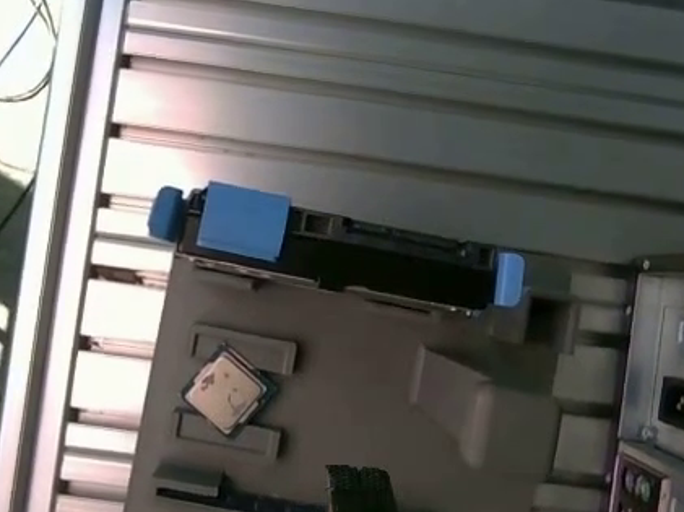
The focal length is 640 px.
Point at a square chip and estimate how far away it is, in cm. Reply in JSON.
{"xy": [226, 394], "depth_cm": 33.5}
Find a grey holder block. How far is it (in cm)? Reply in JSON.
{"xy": [475, 416], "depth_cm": 21.6}
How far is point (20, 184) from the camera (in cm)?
118.5
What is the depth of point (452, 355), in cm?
35.4
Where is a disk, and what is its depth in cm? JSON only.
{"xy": [361, 254], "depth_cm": 20.3}
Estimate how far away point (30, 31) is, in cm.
119.7
